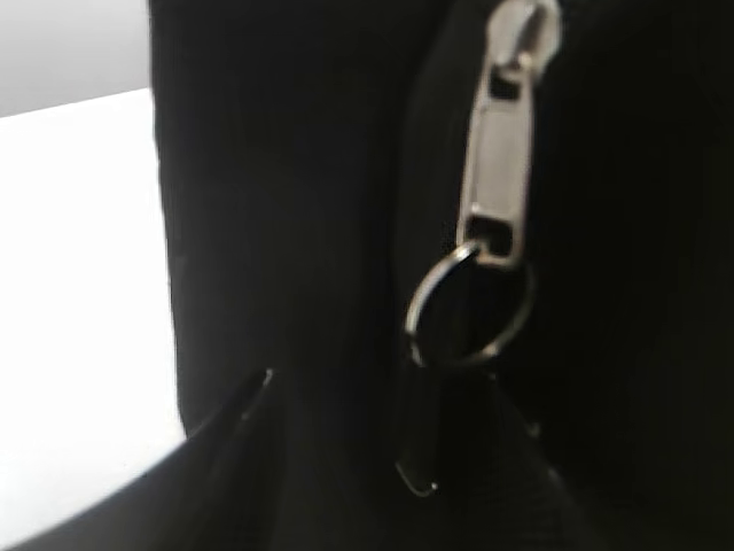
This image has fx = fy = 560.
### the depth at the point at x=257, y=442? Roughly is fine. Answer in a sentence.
The depth of the point at x=257, y=442 is 9 cm.

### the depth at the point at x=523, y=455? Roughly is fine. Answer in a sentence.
The depth of the point at x=523, y=455 is 9 cm.

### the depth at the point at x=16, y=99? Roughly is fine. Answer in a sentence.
The depth of the point at x=16, y=99 is 44 cm.

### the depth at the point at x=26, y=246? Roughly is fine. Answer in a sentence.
The depth of the point at x=26, y=246 is 28 cm.

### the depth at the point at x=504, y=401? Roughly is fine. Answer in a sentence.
The depth of the point at x=504, y=401 is 10 cm.

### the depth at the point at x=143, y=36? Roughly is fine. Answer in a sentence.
The depth of the point at x=143, y=36 is 46 cm.

